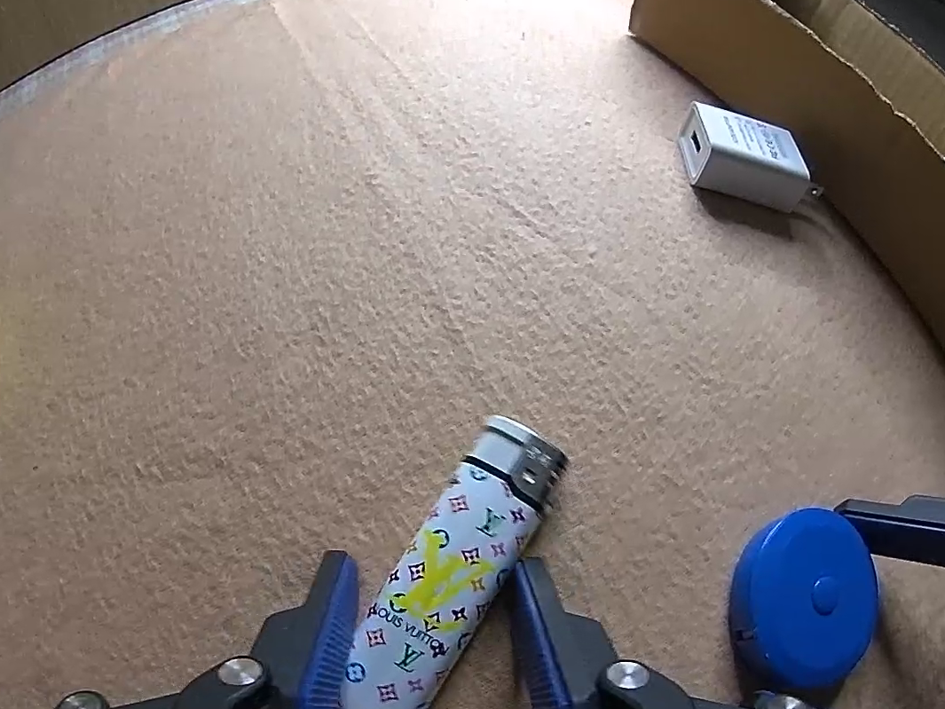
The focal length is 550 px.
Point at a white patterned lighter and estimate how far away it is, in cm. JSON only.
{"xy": [484, 521], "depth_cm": 12.0}
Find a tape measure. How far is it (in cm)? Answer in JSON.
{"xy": [808, 601], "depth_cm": 11.1}
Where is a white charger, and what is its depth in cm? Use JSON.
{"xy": [742, 157], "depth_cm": 15.9}
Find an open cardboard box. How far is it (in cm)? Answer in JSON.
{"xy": [830, 59], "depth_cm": 13.5}
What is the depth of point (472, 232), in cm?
16.4
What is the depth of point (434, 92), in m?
0.192
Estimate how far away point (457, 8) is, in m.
0.224
